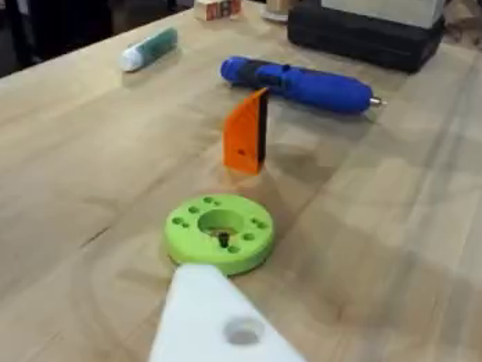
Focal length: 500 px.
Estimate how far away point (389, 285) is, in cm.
40.4
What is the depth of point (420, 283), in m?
0.409
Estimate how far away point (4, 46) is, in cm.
299.0
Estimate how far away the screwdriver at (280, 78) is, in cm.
66.1
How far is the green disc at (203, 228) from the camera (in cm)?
41.2
